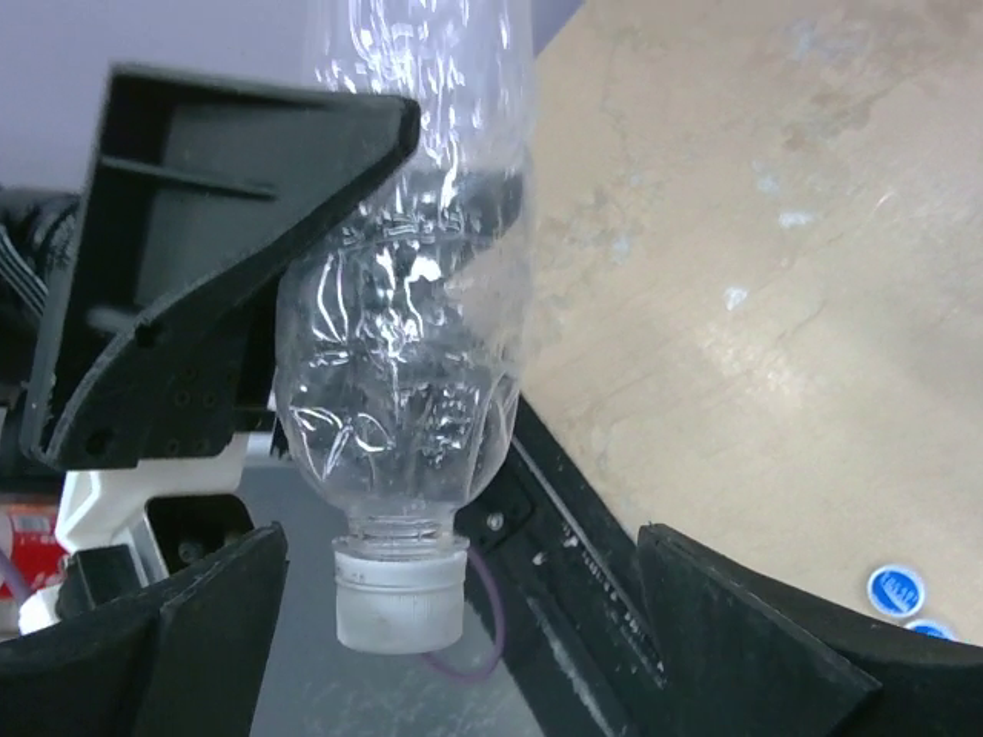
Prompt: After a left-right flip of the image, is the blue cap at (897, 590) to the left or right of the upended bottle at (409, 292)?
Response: left

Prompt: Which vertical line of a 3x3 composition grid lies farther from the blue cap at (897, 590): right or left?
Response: left

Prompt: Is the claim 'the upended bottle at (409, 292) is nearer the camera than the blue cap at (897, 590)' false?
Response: no

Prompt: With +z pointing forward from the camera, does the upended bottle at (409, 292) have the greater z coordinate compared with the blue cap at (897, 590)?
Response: no

